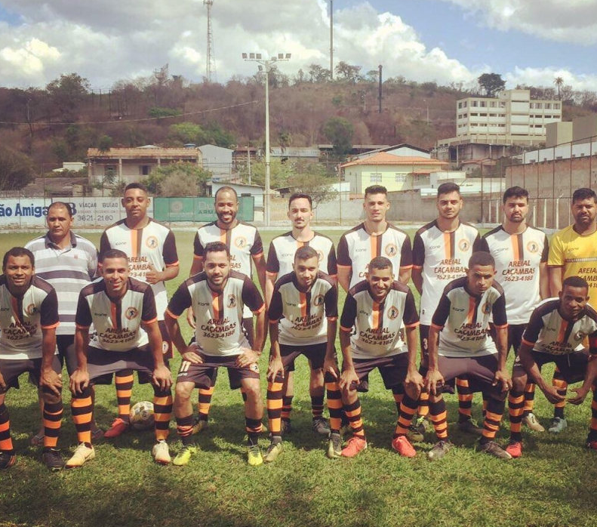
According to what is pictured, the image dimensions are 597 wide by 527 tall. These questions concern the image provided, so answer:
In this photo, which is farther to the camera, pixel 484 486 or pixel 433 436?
pixel 433 436

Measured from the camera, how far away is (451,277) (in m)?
5.94

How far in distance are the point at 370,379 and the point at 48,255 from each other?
13.6 feet

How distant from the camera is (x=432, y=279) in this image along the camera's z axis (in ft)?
19.6

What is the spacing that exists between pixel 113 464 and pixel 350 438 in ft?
6.90

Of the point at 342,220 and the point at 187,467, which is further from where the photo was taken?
the point at 342,220

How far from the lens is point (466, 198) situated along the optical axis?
44.4 meters

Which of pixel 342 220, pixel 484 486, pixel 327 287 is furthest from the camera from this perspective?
pixel 342 220

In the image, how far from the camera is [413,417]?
18.0ft

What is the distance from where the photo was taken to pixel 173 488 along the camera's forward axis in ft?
15.3

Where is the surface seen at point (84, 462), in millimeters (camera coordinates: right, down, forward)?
(-1818, 1687, 5099)

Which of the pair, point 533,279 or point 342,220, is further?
point 342,220

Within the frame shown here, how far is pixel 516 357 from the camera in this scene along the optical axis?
5588 millimetres

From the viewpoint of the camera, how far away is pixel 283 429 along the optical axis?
5.83 meters

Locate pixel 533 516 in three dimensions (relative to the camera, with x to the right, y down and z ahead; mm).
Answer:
(1623, 1751, 4116)

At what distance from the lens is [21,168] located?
54182mm

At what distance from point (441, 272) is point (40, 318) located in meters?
3.73

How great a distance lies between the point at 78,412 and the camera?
5228 mm

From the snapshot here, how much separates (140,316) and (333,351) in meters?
1.73

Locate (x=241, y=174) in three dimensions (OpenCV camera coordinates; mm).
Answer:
(-6083, -9614, 65068)

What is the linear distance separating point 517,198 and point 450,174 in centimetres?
5531

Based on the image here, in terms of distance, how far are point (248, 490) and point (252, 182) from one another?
180 ft

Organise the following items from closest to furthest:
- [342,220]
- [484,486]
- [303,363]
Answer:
[484,486] < [303,363] < [342,220]
